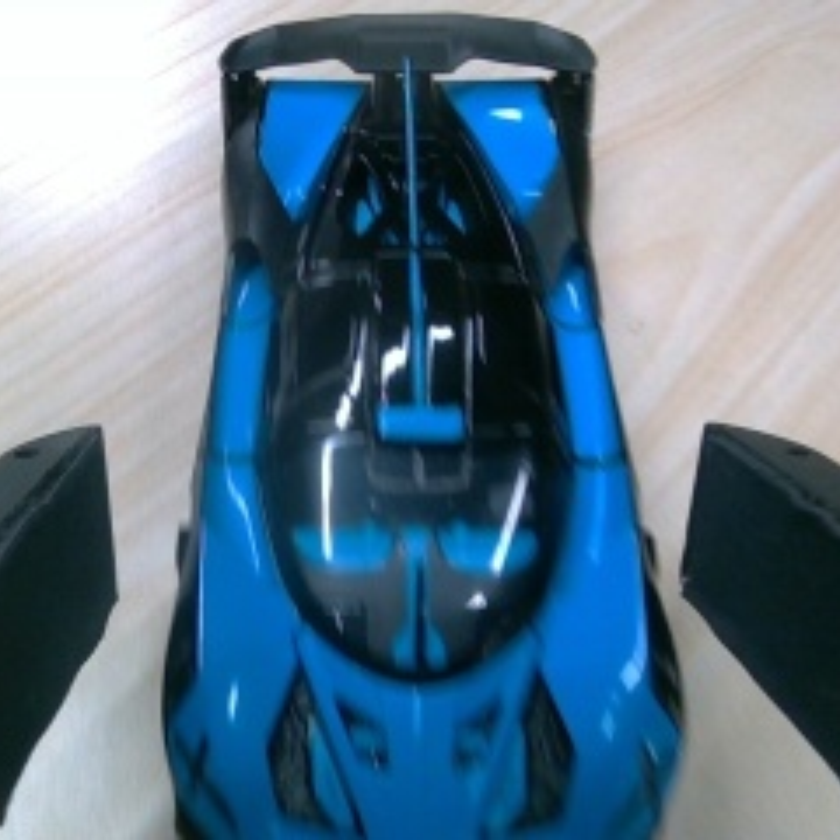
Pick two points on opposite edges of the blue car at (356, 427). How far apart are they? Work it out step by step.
Physical size: about 6.0 cm
Edge pixels: (204, 427), (621, 427)
Size in pixels = 621 - 204 = 417 px
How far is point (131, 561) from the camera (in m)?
0.130
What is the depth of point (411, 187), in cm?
12.3
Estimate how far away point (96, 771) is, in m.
0.115
